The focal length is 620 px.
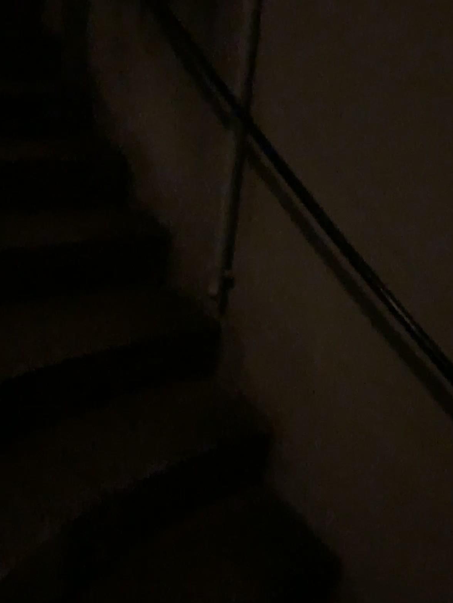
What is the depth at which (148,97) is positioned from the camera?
6.64 ft

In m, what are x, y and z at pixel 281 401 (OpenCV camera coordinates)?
(0.15, 0.26, 1.64)

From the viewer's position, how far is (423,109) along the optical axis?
3.81 feet

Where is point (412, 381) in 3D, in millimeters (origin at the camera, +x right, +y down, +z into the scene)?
(378, 163, 1260)

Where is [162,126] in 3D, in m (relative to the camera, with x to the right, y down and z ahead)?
(-0.20, -0.55, 1.98)

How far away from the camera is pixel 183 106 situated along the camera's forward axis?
1868 mm

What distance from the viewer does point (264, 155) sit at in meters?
1.59

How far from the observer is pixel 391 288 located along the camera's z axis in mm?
1272

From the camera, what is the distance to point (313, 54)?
1382mm

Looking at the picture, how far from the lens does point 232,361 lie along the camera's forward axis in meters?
1.82

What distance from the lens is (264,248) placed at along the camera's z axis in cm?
164

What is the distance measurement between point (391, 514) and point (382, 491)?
51mm

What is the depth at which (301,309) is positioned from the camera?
153 centimetres

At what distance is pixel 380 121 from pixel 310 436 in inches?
30.2
